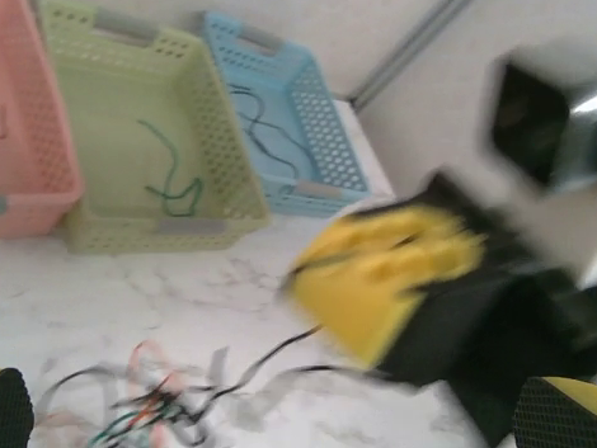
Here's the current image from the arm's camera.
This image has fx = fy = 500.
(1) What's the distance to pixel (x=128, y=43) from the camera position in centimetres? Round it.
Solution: 62
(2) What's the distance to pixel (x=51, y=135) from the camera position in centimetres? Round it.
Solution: 46
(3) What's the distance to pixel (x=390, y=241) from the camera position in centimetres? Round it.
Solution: 18
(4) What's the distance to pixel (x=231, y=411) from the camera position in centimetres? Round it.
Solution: 49
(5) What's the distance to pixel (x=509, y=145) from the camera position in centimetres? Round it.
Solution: 18
